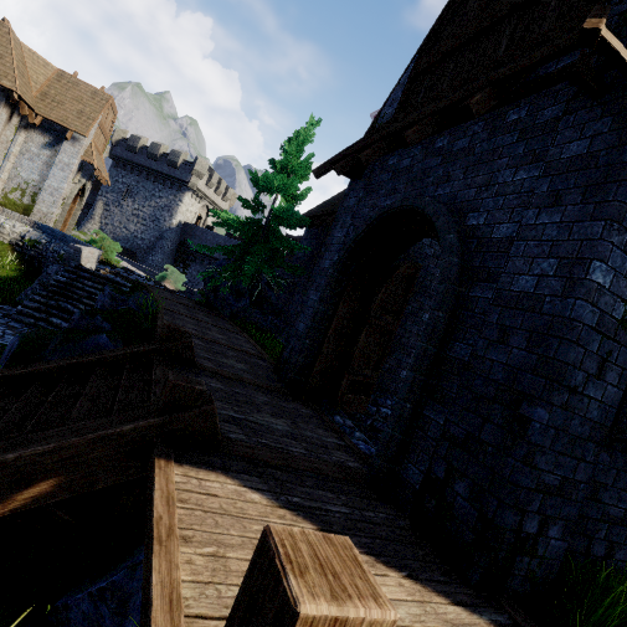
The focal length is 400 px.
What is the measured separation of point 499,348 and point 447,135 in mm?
3939

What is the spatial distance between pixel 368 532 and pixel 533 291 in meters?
2.74

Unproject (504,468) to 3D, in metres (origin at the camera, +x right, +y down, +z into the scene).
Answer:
(1.67, 1.34, 3.51)

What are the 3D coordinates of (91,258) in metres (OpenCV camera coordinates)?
(-9.10, -2.29, 16.29)

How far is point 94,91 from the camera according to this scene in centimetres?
2303

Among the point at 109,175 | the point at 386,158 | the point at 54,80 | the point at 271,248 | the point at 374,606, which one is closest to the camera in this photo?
the point at 374,606

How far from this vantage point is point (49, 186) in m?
21.7

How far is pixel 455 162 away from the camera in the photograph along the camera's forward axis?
19.0ft

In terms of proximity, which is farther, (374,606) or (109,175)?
(109,175)

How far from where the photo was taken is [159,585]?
85.2 inches

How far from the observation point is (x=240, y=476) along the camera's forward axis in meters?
3.75

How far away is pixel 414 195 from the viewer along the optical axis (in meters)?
6.51

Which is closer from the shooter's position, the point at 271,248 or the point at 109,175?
the point at 271,248

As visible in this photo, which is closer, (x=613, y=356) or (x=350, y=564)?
(x=350, y=564)

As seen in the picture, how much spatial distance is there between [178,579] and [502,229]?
4426 millimetres

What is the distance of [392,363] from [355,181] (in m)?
4.35

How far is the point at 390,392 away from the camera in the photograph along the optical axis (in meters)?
9.74

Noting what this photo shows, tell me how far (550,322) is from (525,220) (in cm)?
126

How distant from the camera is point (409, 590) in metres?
3.06

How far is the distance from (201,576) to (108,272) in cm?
1700

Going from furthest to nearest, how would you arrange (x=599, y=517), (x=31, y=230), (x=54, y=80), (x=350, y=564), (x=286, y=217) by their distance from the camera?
(x=54, y=80) > (x=31, y=230) > (x=286, y=217) > (x=599, y=517) > (x=350, y=564)

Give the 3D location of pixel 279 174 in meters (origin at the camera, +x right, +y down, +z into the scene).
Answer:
(-1.35, -5.67, 15.82)

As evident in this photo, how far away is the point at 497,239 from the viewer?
4542 mm
